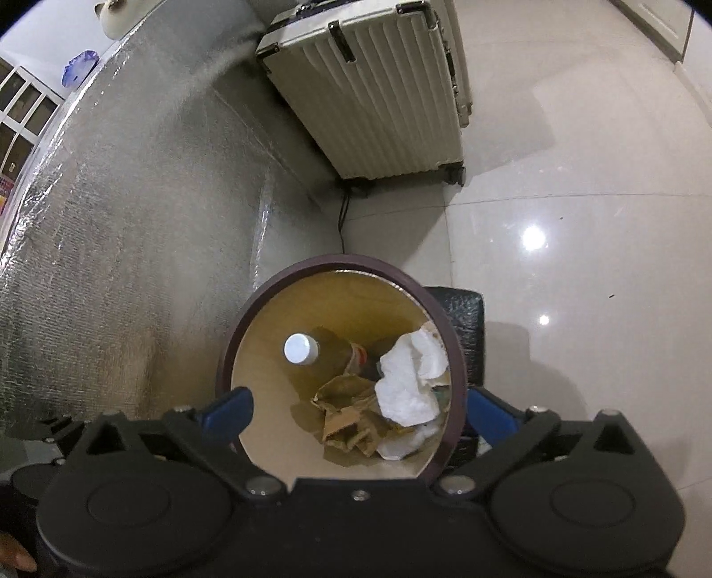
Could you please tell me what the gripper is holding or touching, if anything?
The rim of a round bin
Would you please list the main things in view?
Gripper, round bin, bottle, crumpled paper, suitcase, silvery sheet, tiled floor
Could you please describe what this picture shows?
A black gripper with blue fingertips is positioned at a round bin containing a capped bottle and crumpled paper, with a ribbed suitcase standing nearby on a shiny tiled floor.
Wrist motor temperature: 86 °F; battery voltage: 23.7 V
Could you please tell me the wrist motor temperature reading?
86 °F
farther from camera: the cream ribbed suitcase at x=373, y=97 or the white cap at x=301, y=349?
cream ribbed suitcase
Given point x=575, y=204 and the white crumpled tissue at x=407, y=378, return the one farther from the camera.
point x=575, y=204
